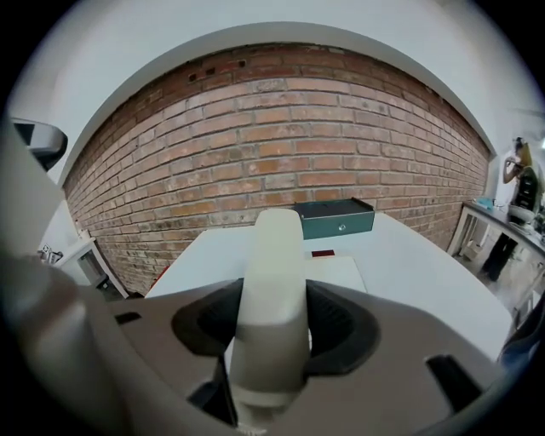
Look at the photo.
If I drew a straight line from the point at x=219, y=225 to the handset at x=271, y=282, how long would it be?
496mm
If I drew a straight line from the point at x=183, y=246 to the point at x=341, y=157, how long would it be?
814mm
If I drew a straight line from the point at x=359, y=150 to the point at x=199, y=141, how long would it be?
604mm
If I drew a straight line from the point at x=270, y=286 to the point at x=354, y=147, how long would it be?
545mm
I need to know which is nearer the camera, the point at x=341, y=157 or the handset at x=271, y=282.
the handset at x=271, y=282
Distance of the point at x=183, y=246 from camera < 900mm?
yes
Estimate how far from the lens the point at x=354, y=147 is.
406mm
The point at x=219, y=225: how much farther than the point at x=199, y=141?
125mm
